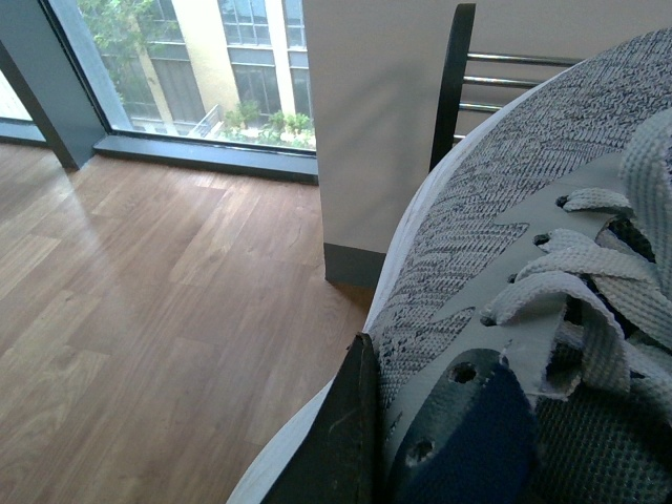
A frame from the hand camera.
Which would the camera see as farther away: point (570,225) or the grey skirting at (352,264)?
the grey skirting at (352,264)

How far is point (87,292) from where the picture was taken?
~36.7 inches

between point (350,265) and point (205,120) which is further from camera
point (205,120)

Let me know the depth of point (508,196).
~4.1 inches

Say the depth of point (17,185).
~49.6 inches

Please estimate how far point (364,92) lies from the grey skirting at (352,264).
~14.4 inches

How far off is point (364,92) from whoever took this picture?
~22.1 inches

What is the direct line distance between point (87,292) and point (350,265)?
~23.4 inches

